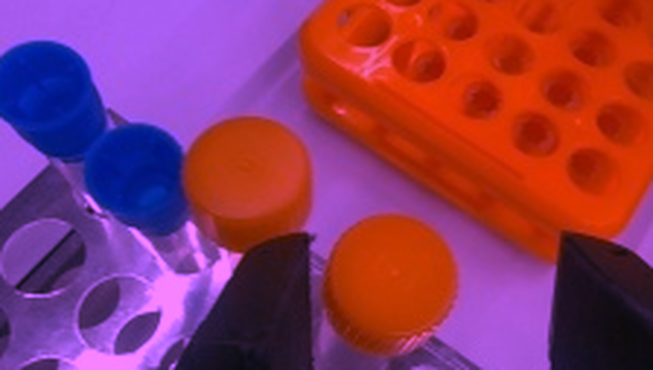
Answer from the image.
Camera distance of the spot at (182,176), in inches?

4.1

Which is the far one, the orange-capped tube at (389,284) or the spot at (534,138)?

spot at (534,138)

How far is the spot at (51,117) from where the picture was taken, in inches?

4.4

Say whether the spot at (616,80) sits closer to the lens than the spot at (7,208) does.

nope

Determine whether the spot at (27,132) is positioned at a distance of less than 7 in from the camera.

yep

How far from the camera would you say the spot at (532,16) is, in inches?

9.0

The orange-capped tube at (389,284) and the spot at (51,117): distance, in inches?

2.5

